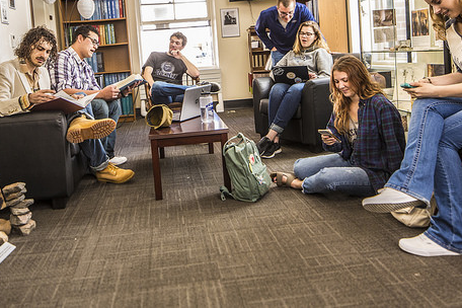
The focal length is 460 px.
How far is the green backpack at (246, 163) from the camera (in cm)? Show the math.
Endpoints: (241, 133), (241, 201)
Actual size ≈ 38.4 cm
Size in pixels = 201 - 133 = 68 px
Depth = focal length × actual size / size in pixels = 460 × 38.4 / 68 = 259.8 cm
